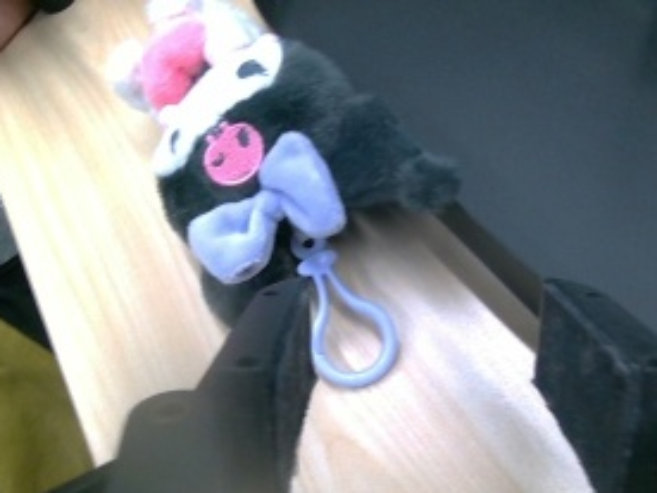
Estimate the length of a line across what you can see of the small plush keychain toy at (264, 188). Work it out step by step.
Real size ≈ 8.2 cm
Endpoints: (205, 293), (334, 68)
Size in pixels = √((334 − 205)² + (293 − 68)²) = 259 px
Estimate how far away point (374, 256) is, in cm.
17.8
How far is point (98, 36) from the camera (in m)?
0.258
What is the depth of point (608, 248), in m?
0.161
